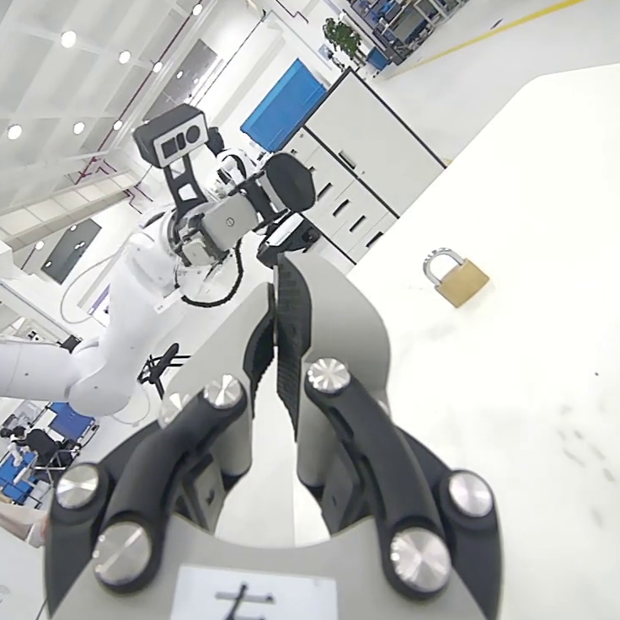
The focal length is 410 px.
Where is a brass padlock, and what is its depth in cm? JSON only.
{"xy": [462, 281], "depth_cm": 39.8}
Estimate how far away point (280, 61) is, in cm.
601.0
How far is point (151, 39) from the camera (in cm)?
576.2
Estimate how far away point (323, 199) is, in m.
2.258
